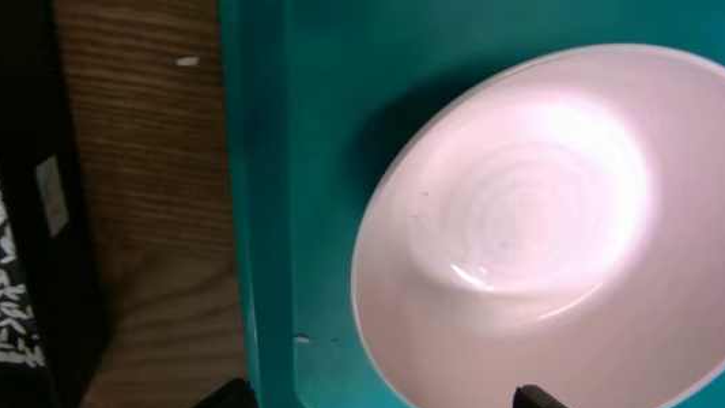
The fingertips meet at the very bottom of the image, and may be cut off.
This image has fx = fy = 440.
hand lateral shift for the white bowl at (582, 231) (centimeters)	right: 7.3
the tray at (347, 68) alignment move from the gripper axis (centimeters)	left: 1.2 / up: 6.1
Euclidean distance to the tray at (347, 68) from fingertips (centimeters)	10.2
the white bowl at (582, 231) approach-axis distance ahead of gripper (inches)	3.0
